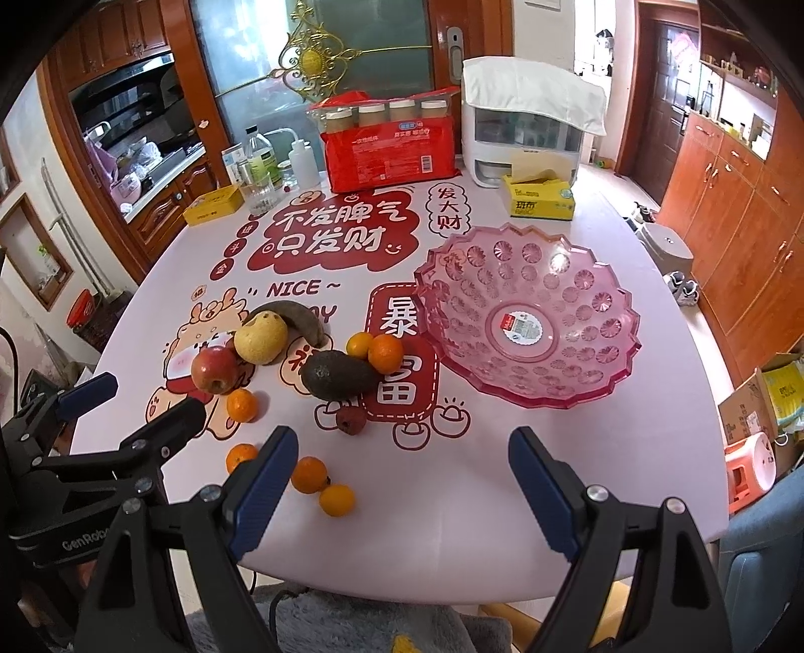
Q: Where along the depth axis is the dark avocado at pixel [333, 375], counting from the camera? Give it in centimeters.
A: 31.6 centimeters.
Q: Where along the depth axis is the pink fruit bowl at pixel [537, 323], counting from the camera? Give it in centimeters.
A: 37.4 centimeters.
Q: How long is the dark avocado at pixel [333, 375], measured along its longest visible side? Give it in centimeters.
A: 9.1 centimeters.
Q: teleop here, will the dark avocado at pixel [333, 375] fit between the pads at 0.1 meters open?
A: Yes.
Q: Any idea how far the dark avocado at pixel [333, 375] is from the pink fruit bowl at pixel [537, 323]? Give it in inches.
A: 10.3 inches.
